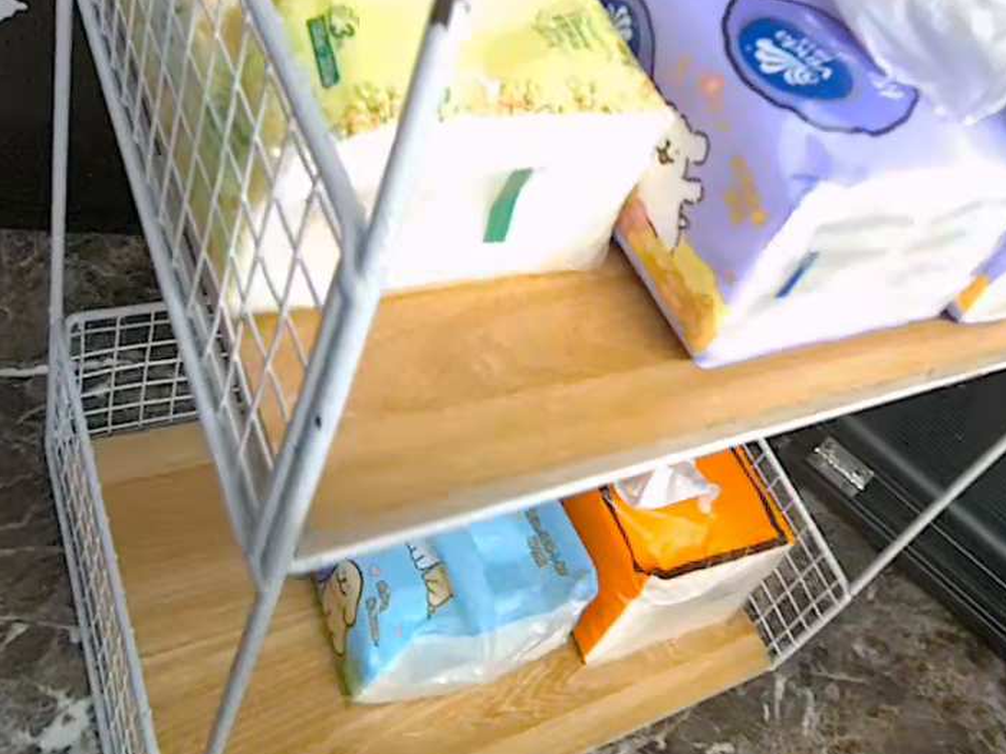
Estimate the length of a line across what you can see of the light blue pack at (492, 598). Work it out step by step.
Physical size ≈ 10.9 cm
Edges: (331, 644), (592, 571)
Apparent size = √((592 − 331)² + (644 − 571)²) = 271 px
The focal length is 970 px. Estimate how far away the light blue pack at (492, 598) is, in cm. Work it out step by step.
Distance = focal length × physical size / apparent size = 970 × 10.9 / 271 = 39.0 cm
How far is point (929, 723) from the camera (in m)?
0.509
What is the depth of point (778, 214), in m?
0.194
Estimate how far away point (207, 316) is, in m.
0.197
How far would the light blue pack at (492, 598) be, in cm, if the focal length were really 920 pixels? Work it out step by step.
Distance = focal length × physical size / apparent size = 920 × 10.9 / 271 = 37.0 cm
